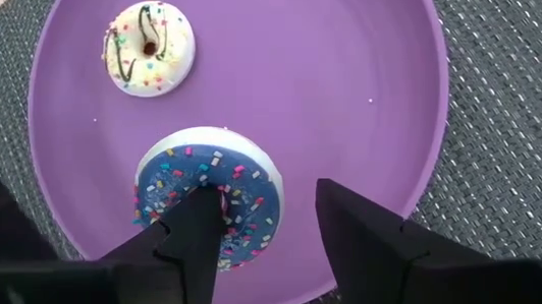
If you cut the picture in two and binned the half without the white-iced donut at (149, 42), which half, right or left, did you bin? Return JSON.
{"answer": "right"}
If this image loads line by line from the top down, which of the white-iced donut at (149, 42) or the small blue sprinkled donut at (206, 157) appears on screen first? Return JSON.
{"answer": "the white-iced donut"}
